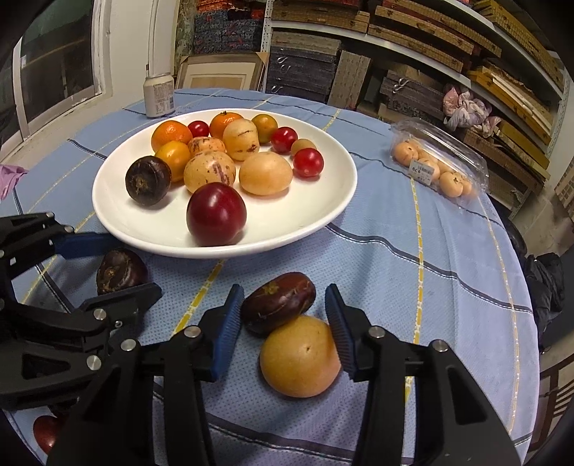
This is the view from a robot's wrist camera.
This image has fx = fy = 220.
If y counts upward from the bottom of the image, does min(y of the dark purple fruit at (x=122, y=269), y of the tan fruit at (x=300, y=363)) equal the y of the dark purple fruit at (x=122, y=269)?
no
If the column index for the dark purple fruit at (x=122, y=269) were accidentally copied from the dark brown fruit at (x=286, y=296), would it be too small or too large, with columns numbered left to right?
too large
In a top-to-bottom list of what's in the photo, would the dark purple fruit at (x=122, y=269) be placed after the tan fruit at (x=300, y=363)?
no
If a tool must reach the dark purple fruit at (x=122, y=269) from the side facing the dark brown fruit at (x=286, y=296), is that right or left, from the camera's view?
right
